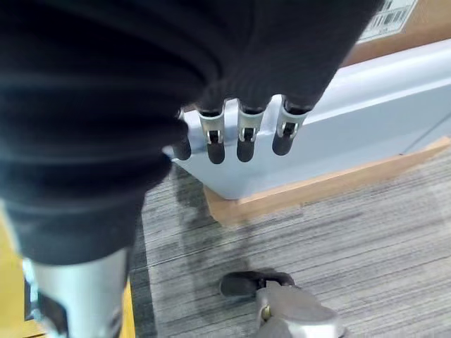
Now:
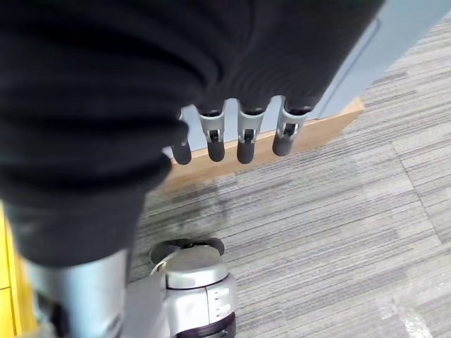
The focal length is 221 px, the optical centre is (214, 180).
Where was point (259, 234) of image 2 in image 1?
[331, 271]
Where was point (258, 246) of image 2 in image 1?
[331, 284]
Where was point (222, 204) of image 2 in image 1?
[288, 237]
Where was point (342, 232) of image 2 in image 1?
[426, 270]
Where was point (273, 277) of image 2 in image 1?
[350, 319]
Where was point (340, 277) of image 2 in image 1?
[427, 321]
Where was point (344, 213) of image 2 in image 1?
[426, 249]
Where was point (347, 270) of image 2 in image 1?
[434, 314]
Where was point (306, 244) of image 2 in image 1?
[386, 284]
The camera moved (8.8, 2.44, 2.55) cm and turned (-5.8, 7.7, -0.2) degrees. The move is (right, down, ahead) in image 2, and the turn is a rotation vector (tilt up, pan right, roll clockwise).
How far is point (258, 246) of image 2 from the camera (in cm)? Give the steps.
Same point in image 1: (331, 284)
Lens distortion: small
Without the rotation = (331, 284) rotated by (5.8, -7.7, 0.2) degrees = (291, 253)
Disparity in x = 291 − 258 = 33 px
Pixels from centre = 291 − 214 = 77 px
Depth = (focal length × move right − pixels from centre × move ahead) / disparity = (221 × 8.8 − 77 × 2.55) / 33 = (1944.8 − 196.35) / 33 = 1748.45 / 33 = 53.0 cm
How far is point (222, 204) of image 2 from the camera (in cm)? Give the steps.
Same point in image 1: (288, 237)
Lens distortion: small
Without the rotation = (288, 237) rotated by (5.8, -7.7, 0.2) degrees = (255, 212)
Disparity in x = 255 − 222 = 33 px
Pixels from centre = 255 − 214 = 41 px
Depth = (focal length × move right − pixels from centre × move ahead) / disparity = (221 × 8.8 − 41 × 2.55) / 33 = (1944.8 − 104.55) / 33 = 1840.25 / 33 = 55.8 cm
